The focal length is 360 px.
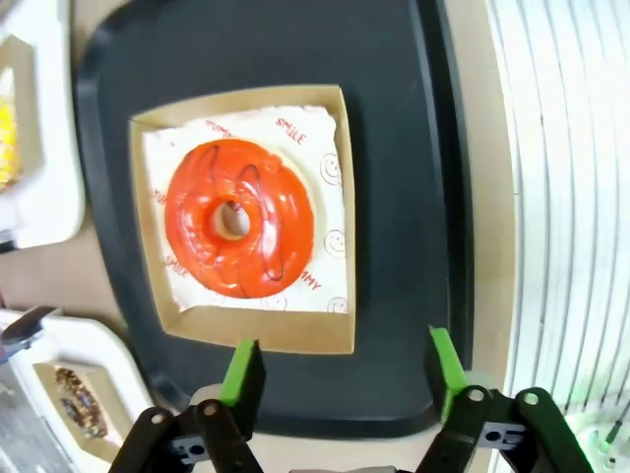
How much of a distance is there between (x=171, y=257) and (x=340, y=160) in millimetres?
136

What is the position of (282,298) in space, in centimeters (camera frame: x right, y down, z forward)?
(-2.2, 3.7, 23.1)

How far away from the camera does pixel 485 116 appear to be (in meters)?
0.17

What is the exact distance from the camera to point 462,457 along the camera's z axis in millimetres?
68

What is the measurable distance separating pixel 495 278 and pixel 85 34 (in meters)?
0.37

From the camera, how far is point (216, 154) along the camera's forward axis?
198 millimetres

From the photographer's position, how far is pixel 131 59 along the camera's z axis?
8.53 inches

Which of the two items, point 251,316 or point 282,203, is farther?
point 251,316

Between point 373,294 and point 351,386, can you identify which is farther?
point 351,386

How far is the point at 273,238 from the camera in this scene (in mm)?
198

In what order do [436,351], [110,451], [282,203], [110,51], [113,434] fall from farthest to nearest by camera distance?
[110,451] → [113,434] → [110,51] → [282,203] → [436,351]

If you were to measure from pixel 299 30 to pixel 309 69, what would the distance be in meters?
0.03

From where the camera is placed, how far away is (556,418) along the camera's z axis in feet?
0.24

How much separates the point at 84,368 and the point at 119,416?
6.5cm

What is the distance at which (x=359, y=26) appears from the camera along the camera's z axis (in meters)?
0.18

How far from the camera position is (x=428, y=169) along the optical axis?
195 mm

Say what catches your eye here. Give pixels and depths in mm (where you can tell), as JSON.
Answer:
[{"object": "glossy red-glazed ring donut", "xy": [238, 220]}, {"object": "large black rectangular tray", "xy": [394, 247], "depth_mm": 212}]

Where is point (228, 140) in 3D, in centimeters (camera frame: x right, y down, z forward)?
(-5.1, -6.0, 20.2)
